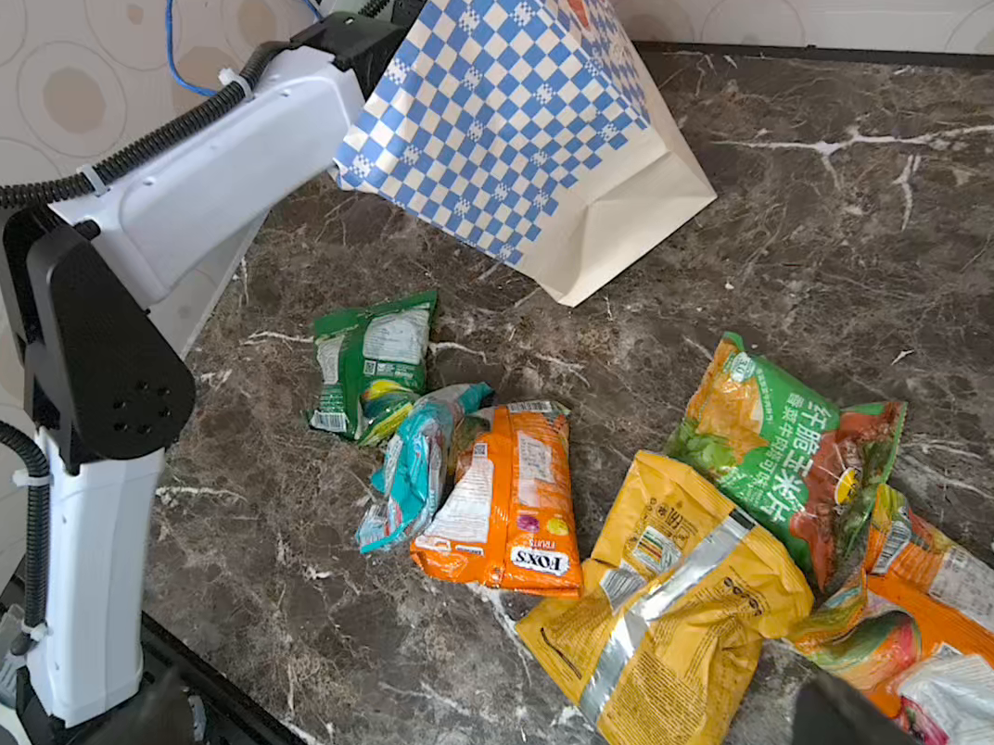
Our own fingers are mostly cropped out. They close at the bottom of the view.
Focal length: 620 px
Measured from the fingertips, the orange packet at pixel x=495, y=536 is 376 mm away.
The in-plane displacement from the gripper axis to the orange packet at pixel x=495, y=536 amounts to 3 mm left and 229 mm down.
